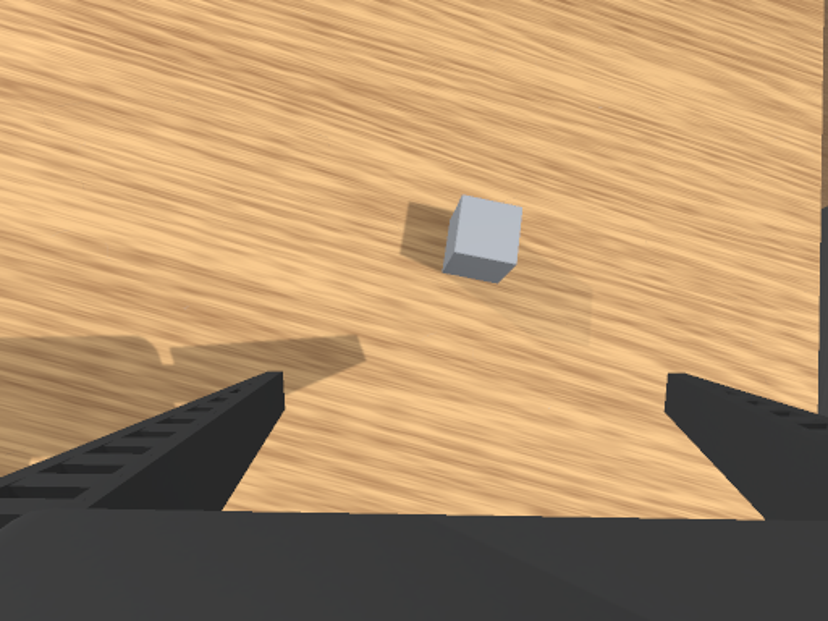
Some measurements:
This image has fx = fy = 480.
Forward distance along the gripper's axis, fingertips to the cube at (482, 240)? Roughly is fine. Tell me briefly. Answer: 10 centimeters forward.
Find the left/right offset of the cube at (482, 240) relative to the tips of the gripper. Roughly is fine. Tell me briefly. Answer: Just about 1 centimeter right.
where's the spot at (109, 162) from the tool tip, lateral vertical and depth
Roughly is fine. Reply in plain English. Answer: To get to the spot at (109, 162): 17 centimeters left, 7 centimeters up and 12 centimeters forward.
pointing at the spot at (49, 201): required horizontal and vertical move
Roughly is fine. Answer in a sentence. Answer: 20 centimeters left and 6 centimeters up should do it.
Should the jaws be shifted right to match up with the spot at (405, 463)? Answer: no
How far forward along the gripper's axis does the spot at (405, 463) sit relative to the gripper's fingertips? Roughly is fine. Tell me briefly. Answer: About 8 centimeters.
